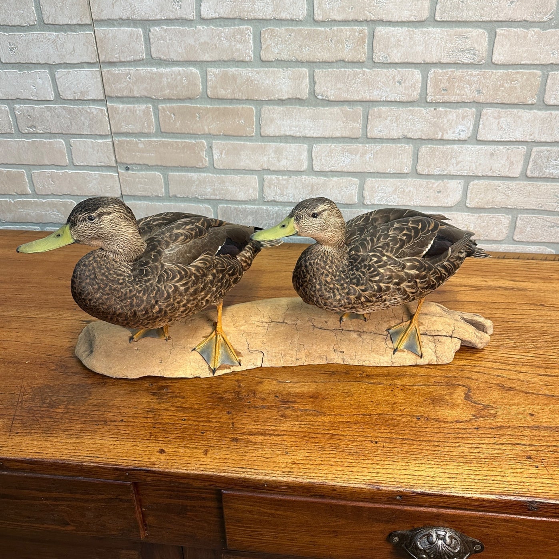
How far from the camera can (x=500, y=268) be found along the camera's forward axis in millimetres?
1280

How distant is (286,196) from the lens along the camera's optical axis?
1.37 m

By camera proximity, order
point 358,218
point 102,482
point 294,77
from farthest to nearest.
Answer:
point 294,77
point 358,218
point 102,482

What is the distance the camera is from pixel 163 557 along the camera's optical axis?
889mm

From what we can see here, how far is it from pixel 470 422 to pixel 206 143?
3.17ft

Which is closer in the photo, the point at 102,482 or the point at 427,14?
the point at 102,482

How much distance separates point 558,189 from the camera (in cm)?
128

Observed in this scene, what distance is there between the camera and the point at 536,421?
795 mm

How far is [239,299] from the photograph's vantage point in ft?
3.74

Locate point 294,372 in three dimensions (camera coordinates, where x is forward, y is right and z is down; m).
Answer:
(0.92, 0.03, 0.18)

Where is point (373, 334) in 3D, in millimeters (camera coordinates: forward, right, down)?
(978, 195, 114)

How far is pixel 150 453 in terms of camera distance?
75cm

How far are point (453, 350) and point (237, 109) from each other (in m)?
0.82

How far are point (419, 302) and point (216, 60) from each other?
0.79m

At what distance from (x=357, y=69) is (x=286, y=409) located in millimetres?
856

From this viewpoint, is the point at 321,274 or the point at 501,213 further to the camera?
the point at 501,213

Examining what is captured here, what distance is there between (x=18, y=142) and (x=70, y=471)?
3.48ft

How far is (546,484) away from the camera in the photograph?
2.26 feet

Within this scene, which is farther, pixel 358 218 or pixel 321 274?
pixel 358 218

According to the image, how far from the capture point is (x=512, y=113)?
3.91 ft

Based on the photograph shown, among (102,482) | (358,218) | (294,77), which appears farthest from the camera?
(294,77)

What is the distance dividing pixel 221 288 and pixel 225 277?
2 cm

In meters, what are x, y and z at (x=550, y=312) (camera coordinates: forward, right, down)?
(1.08, 0.62, 0.08)
